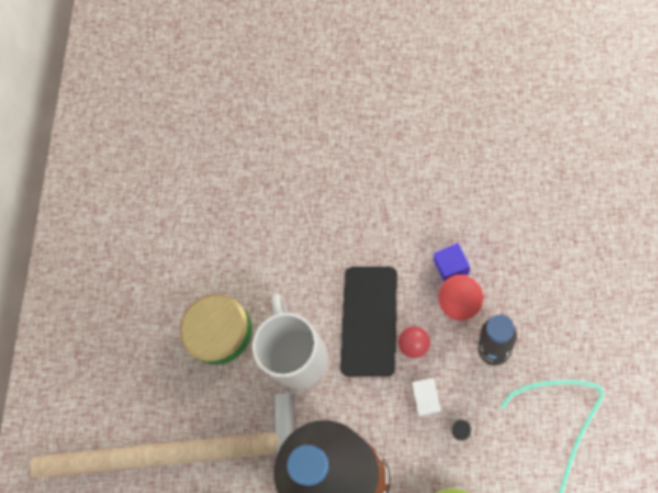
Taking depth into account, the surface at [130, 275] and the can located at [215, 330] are 16 cm apart.
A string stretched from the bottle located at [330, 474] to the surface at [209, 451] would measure 32 cm.
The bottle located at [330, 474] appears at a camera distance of 61 cm.
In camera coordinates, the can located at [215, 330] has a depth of 93 cm.
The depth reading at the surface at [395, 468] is 87 cm.
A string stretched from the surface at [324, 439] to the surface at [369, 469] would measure 6 cm.
